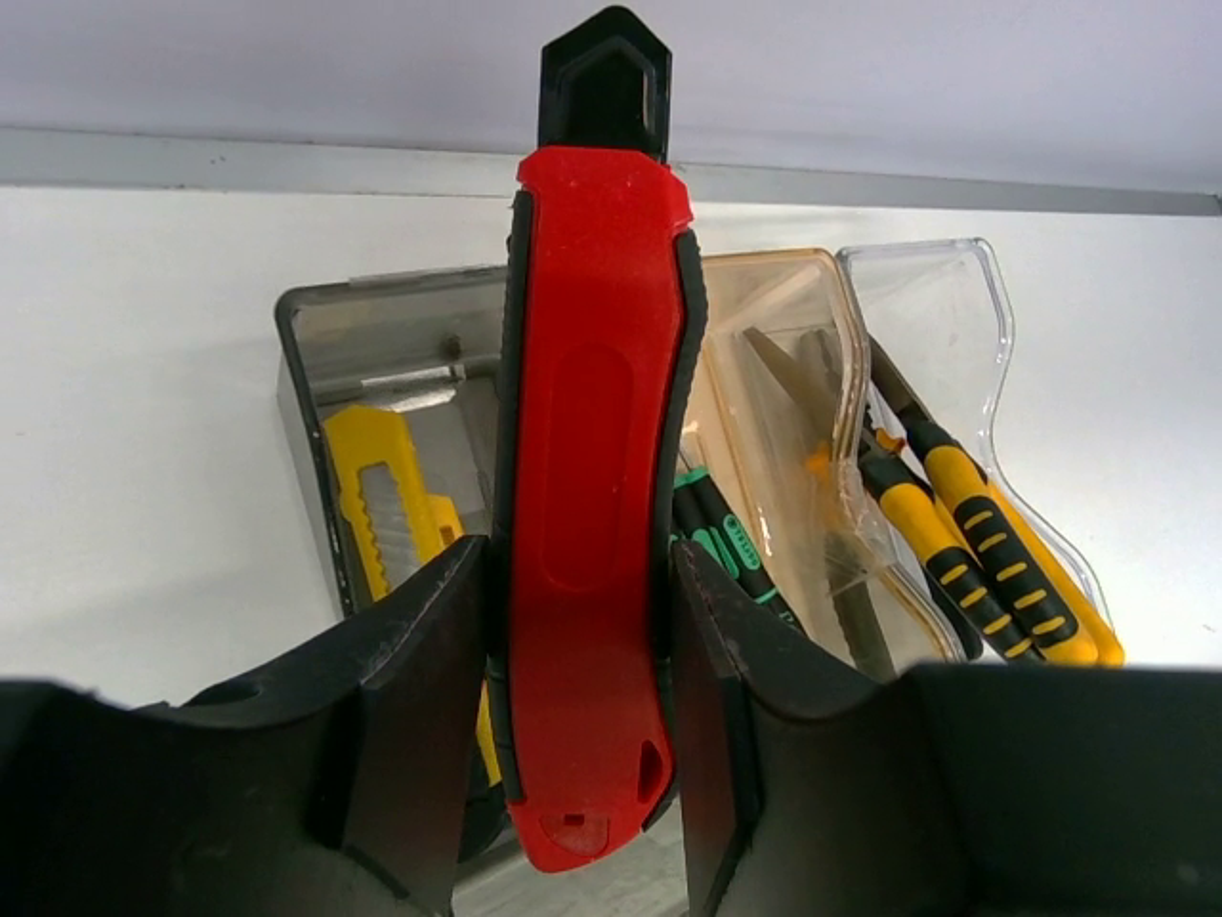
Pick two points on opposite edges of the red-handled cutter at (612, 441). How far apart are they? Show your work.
True size: about 2.8 cm
Opposite edges: (502, 434), (678, 446)
Size in pixels = sqrt((678 - 502)^2 + (446 - 434)^2) = 176 px
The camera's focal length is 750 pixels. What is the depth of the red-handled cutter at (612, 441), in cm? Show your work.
Depth = focal length * true size / size in pixels = 750 * 2.8 / 176 = 11.9 cm
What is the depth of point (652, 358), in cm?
11.5
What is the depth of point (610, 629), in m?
0.127
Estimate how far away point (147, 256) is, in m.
0.203
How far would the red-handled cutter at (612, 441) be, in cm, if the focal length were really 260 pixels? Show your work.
Depth = focal length * true size / size in pixels = 260 * 2.8 / 176 = 4.1 cm
